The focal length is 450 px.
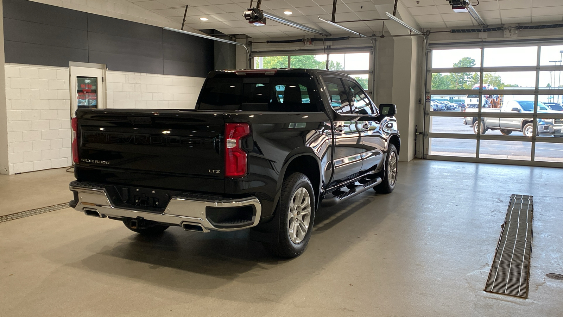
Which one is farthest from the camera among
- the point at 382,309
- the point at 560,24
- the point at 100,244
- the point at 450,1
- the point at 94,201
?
the point at 560,24

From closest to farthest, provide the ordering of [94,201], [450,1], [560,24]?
[94,201]
[450,1]
[560,24]

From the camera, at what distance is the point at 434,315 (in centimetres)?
265

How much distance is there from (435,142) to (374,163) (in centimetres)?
603

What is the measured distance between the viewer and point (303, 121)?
3.68m

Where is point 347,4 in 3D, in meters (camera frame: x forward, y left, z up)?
(8.81, -1.30, 3.03)

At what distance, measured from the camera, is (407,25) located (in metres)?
8.38

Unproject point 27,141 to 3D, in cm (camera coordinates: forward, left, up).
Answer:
(810, 458, 31)

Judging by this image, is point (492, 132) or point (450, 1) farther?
point (492, 132)

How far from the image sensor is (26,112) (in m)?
8.02

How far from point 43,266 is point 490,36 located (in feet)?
32.7

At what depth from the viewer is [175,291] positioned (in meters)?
2.97

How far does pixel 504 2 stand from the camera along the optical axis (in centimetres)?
818

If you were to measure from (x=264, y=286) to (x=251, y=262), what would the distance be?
47cm

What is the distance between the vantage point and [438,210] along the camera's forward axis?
5355 mm

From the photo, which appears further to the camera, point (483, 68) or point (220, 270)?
point (483, 68)

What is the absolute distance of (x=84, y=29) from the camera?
886 cm

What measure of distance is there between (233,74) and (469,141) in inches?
314

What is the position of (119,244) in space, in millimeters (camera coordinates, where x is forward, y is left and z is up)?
(3955, 1425, -761)

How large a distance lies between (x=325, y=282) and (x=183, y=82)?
9.31m

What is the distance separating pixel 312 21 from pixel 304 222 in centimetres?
768

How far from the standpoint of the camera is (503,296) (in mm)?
2930
